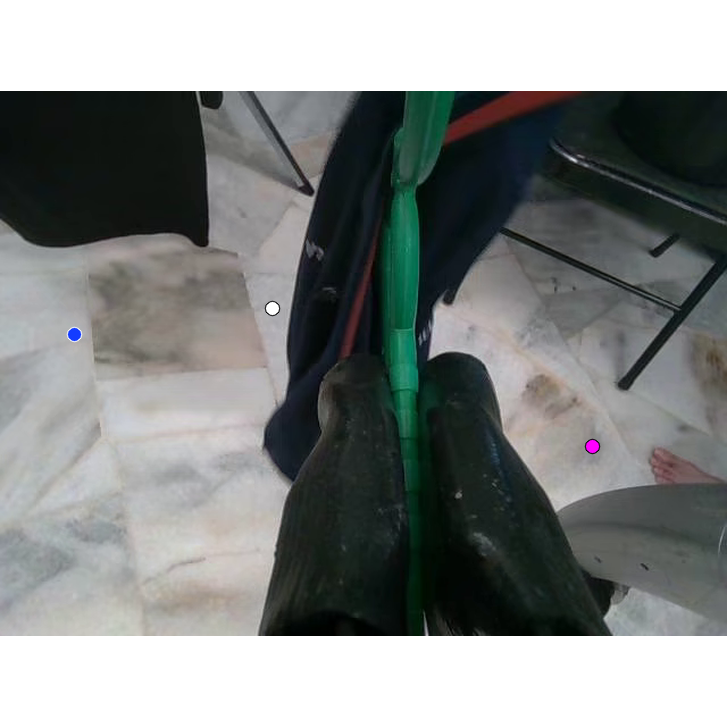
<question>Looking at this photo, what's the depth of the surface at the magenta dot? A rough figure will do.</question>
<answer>Maybe 898 mm.</answer>
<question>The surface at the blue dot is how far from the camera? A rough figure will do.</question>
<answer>About 881 mm from the camera.</answer>
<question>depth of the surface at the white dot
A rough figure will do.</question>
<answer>The surface at the white dot sits about 957 mm away.</answer>
